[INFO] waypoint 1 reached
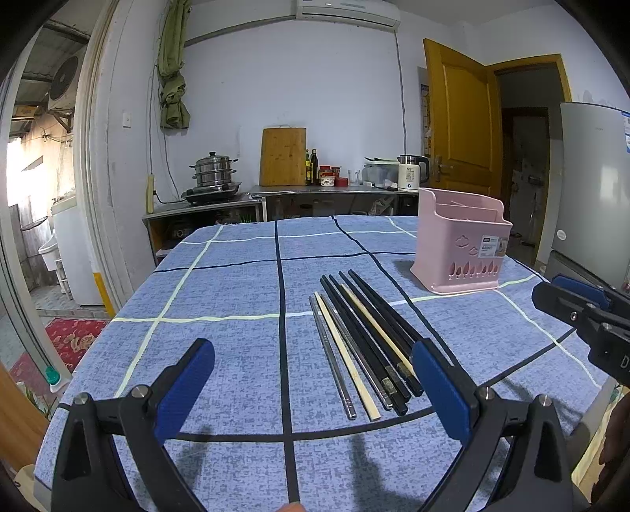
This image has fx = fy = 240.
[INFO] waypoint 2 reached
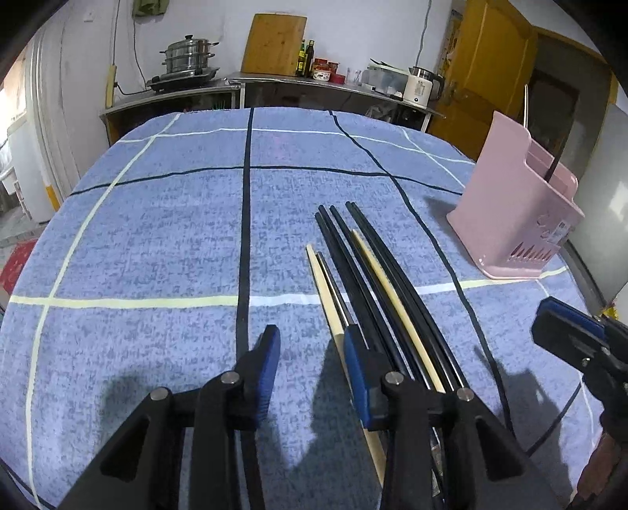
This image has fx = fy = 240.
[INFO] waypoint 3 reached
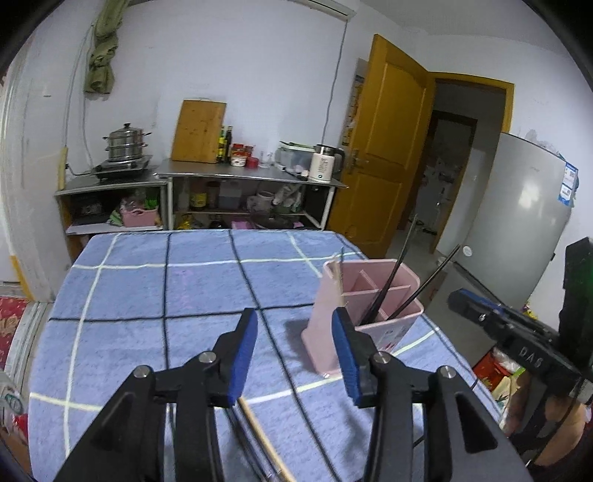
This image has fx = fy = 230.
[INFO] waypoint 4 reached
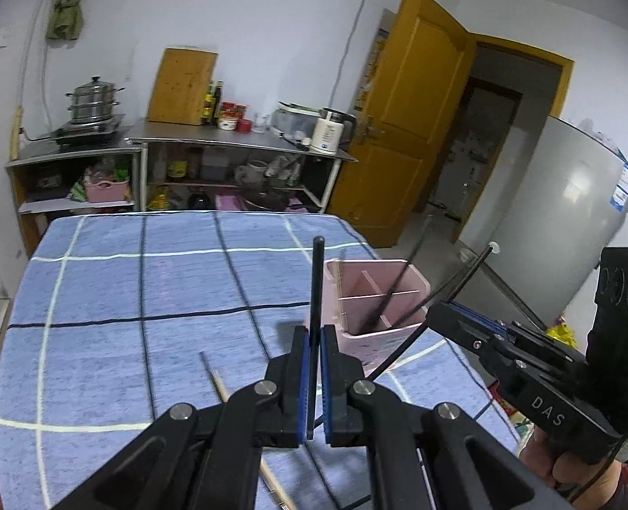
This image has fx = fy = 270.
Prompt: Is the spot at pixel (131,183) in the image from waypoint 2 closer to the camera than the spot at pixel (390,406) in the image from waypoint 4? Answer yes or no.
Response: no

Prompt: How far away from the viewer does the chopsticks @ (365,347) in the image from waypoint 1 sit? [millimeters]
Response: 226

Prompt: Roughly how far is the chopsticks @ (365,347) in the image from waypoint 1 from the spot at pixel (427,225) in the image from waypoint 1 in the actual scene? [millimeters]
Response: 207

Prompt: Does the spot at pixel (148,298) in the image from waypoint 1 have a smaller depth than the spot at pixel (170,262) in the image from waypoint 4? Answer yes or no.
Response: yes

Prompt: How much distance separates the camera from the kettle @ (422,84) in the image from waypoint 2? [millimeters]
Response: 886

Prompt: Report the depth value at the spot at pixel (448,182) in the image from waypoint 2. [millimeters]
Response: 314

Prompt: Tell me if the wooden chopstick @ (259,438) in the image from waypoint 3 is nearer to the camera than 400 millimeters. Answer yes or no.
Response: yes

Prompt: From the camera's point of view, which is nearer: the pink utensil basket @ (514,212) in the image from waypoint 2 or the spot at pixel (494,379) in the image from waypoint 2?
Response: spot at pixel (494,379) in the image from waypoint 2

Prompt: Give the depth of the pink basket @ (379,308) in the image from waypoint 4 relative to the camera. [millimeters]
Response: 332

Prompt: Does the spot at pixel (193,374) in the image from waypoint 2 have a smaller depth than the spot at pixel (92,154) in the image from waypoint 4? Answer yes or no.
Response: yes

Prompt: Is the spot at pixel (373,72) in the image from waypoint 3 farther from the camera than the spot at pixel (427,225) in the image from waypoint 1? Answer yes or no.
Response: yes

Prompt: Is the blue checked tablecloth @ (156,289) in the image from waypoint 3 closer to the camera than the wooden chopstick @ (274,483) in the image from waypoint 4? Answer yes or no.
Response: no

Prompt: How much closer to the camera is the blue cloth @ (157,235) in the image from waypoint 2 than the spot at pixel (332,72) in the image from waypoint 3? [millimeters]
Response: 1209

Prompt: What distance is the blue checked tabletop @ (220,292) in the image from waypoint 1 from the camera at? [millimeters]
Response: 327

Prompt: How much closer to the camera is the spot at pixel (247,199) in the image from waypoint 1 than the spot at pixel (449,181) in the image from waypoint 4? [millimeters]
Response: 2209

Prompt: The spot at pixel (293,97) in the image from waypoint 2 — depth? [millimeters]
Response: 1176

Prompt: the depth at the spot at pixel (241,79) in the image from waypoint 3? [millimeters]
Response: 1205

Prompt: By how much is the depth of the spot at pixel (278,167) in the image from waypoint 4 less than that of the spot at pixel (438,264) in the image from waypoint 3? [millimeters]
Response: 804

